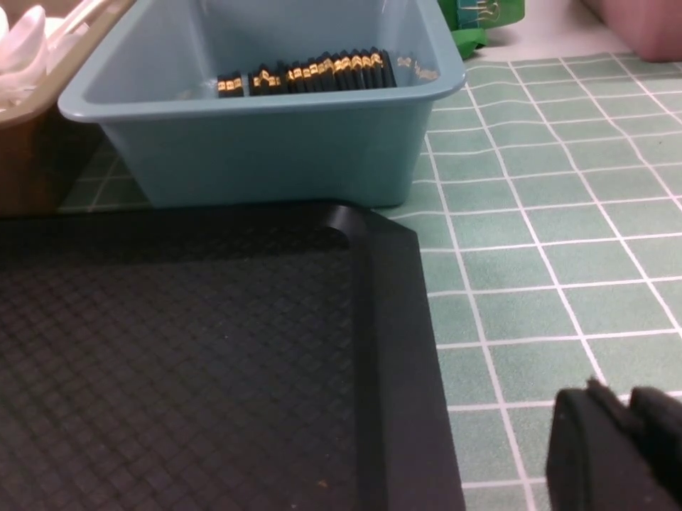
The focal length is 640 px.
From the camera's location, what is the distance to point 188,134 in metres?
0.37

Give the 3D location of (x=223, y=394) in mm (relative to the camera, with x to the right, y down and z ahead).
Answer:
(-55, 65, 302)

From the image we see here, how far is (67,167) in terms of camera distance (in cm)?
45.0

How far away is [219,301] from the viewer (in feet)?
1.17

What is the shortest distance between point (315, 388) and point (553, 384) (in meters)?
0.11

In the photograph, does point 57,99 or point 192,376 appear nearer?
point 192,376

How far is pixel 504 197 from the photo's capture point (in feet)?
1.39

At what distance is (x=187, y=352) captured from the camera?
1.074 feet

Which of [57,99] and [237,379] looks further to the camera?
[57,99]

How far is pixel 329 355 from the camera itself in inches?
12.53

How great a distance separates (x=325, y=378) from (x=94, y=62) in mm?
251

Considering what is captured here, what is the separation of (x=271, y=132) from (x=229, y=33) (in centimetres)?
26.8

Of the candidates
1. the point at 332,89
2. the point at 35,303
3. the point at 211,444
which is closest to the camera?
the point at 211,444

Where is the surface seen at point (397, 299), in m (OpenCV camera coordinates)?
(0.027, 0.021, 0.306)

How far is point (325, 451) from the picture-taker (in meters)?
0.27

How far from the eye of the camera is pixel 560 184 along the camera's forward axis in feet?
1.41

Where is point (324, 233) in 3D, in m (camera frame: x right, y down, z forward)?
(-0.010, -0.013, 0.397)

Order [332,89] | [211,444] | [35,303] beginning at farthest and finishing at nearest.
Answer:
1. [332,89]
2. [35,303]
3. [211,444]

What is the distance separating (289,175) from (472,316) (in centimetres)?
14.2

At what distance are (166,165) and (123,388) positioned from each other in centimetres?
14.0

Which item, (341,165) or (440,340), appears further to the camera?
(341,165)

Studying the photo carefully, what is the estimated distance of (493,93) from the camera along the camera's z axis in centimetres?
55.2

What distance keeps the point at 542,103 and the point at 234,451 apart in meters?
0.39
